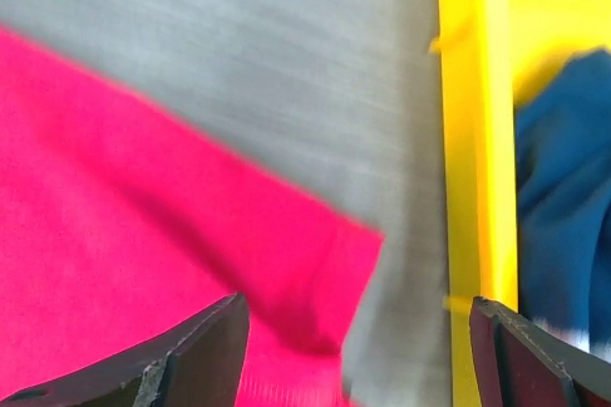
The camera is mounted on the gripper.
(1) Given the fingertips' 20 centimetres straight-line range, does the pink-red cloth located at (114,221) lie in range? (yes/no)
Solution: yes
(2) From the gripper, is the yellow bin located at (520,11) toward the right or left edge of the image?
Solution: right
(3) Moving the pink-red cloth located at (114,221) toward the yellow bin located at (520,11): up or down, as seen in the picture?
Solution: up
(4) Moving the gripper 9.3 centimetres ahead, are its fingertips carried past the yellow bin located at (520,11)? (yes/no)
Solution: no
